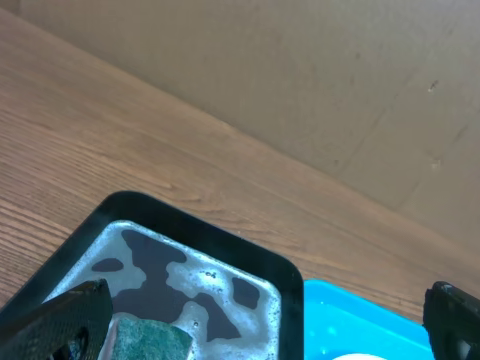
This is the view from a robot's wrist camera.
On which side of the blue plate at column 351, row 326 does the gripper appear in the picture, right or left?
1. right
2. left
2

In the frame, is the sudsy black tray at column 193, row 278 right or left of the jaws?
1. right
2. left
2

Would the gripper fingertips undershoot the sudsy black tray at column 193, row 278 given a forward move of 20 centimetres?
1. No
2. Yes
1

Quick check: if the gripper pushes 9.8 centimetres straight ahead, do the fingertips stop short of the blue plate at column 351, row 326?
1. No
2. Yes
2

